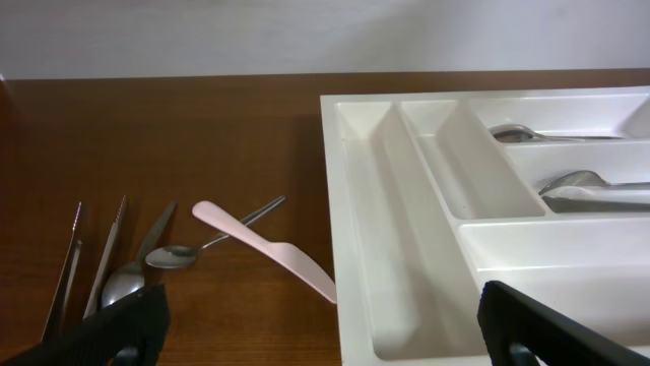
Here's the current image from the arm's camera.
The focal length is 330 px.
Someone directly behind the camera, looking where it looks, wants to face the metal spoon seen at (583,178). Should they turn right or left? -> right
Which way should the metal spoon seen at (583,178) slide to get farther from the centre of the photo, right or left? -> right
